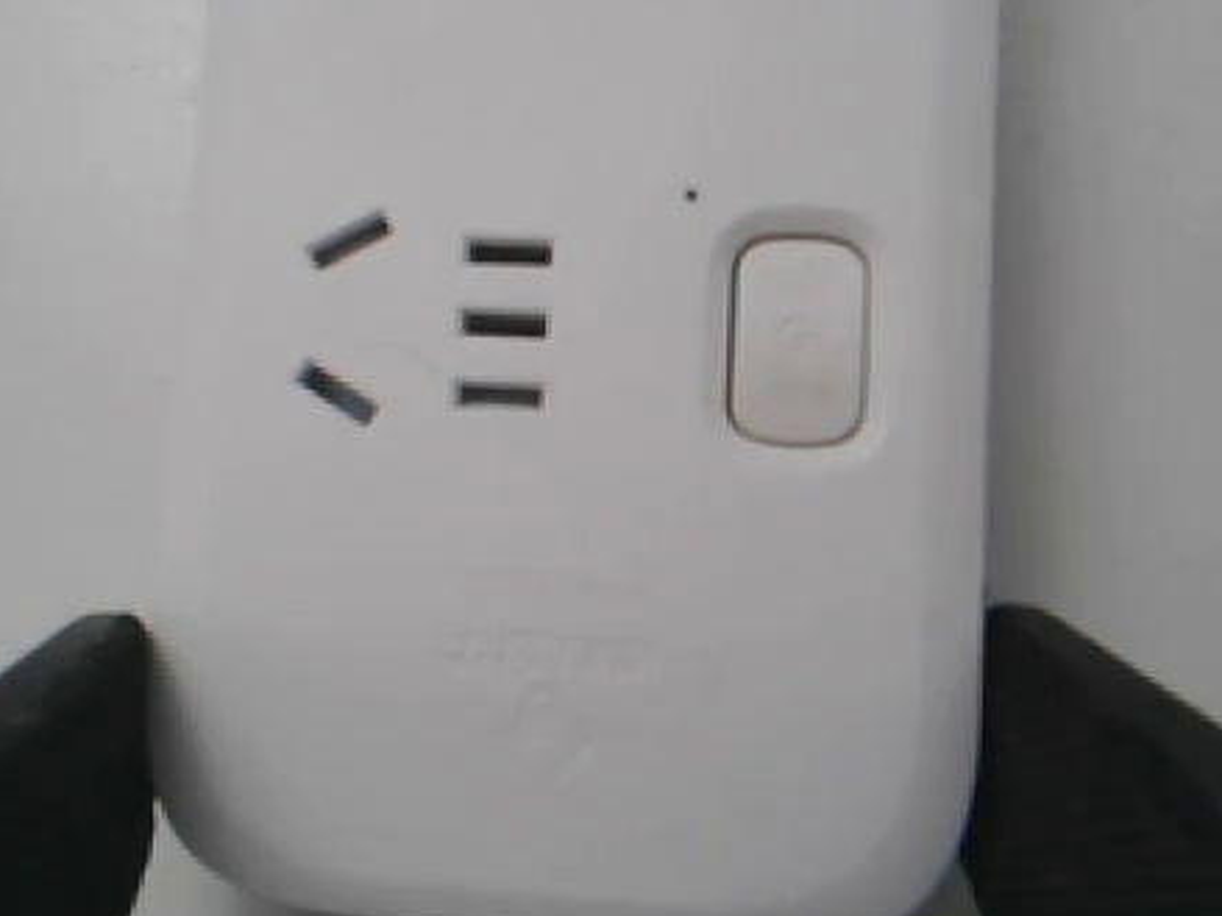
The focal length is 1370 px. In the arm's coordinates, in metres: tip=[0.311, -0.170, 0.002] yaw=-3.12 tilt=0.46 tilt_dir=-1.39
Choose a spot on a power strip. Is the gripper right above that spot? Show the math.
Power strip: at (569, 608)
Spot straight below the gripper: (567, 766)
Gap right in the image ≈ 0.000 m
Gap up in the image ≈ 0.015 m
Image right, in the arm's axes = (cos(yaw), sin(yaw)) = (cos(-3.12), sin(-3.12)) = (-1.000, -0.022)
Image up, in the arm's axes = (-sin(yaw), cos(yaw)) = (0.022, -1.000)
Move = gap right × image right + gap up × image up = 0.000 × (-1.000, -0.022) + 0.015 × (0.022, -1.000) = (0.000, -0.015) m
Target = tip + move = (0.311, -0.170) + (0.000, -0.015) = (0.311, -0.185) m
Distance to move = √(0.000² + (-0.015)²) = 0.015 m
Lined up (within 0.02 m)? 0.015 < 0.02, so yes
